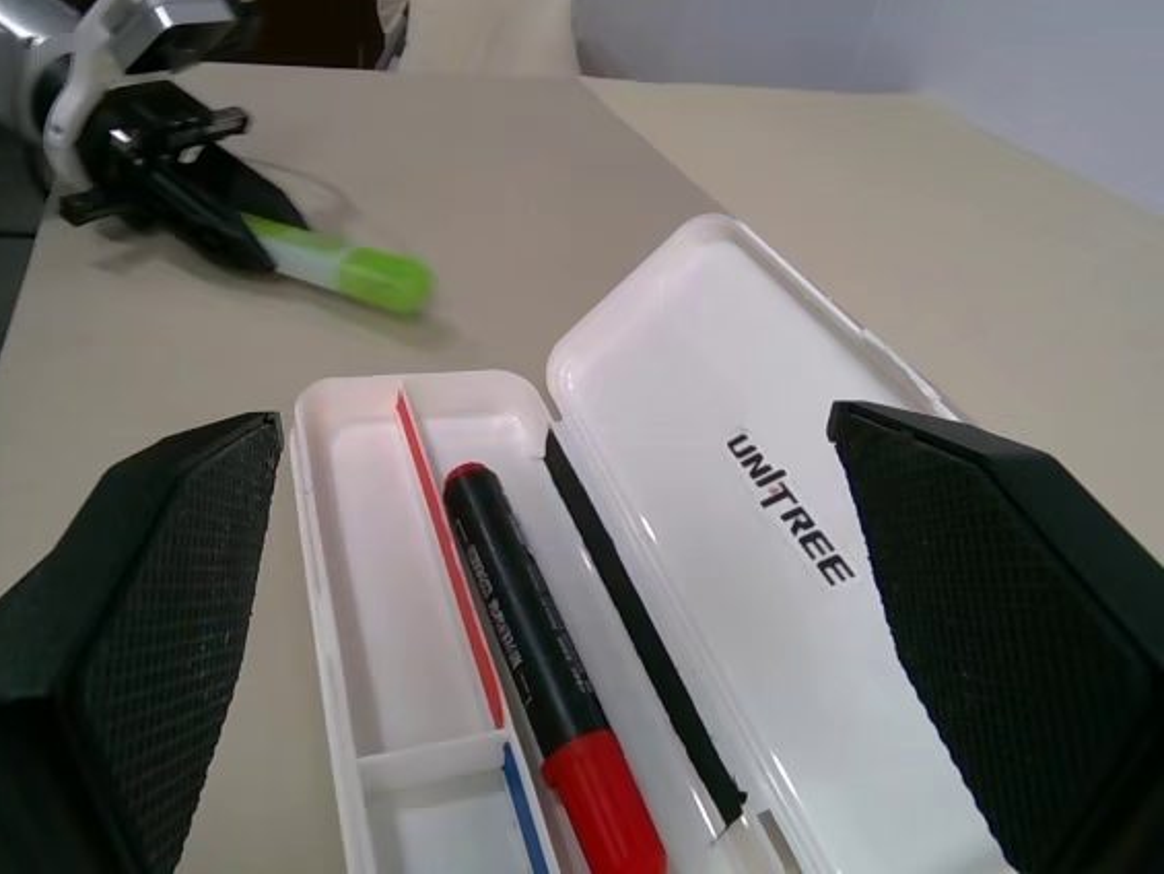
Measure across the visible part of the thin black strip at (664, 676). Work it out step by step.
Actual span ≈ 13.2 cm
Endpoints: (546, 448), (738, 818)
Span in pixels = √((738 − 546)² + (818 − 448)²) = 417 px
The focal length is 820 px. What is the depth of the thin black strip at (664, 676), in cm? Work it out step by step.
Distance from the camera = focal length × actual span / span in pixels = 820 × 13.2 / 417 = 26.0 cm
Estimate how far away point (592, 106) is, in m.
0.675
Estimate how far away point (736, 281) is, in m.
0.268
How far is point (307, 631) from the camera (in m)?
0.235
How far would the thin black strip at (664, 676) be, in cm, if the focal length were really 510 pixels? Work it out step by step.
Distance from the camera = focal length × actual span / span in pixels = 510 × 13.2 / 417 = 16.1 cm
